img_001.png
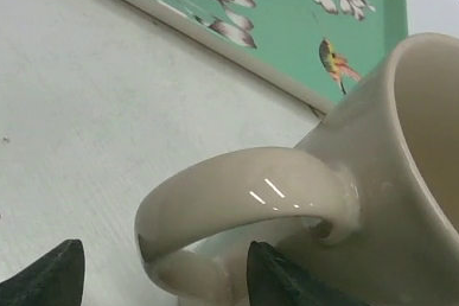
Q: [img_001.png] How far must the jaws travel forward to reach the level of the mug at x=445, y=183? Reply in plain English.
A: The mug at x=445, y=183 is 3.4 cm ahead.
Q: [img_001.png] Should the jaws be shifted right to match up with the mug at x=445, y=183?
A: yes
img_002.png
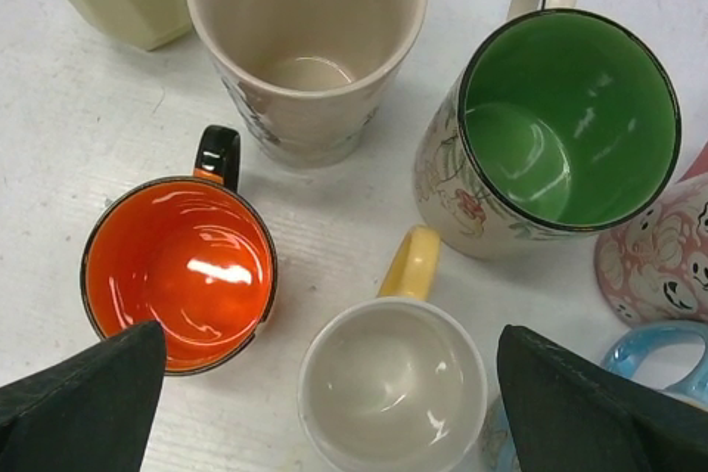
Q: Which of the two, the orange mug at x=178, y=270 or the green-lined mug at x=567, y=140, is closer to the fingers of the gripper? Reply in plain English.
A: The nearer one: the orange mug.
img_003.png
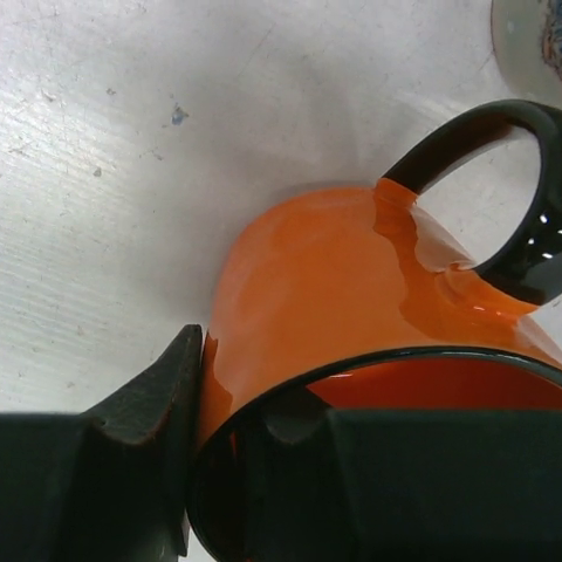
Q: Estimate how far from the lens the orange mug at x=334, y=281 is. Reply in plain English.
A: I'd say 9.4 cm.
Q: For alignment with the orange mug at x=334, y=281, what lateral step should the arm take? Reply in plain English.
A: Roughly 2.5 cm to the right.
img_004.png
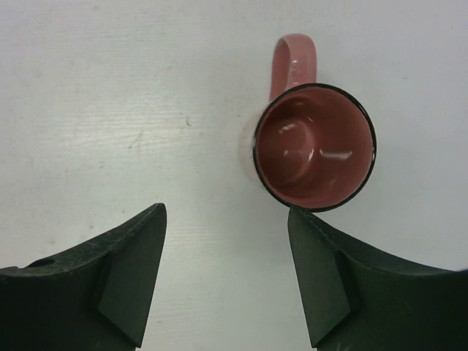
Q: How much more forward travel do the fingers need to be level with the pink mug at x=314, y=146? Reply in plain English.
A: Close to 13.2 cm.
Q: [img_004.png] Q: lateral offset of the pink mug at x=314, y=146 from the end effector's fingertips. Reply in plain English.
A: It comes to 8.8 cm to the right.
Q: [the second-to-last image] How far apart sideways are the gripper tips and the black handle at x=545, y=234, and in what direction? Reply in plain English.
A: It's 5.5 cm to the right.
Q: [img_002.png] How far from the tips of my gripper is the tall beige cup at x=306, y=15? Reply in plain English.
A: About 21.5 cm straight-line.
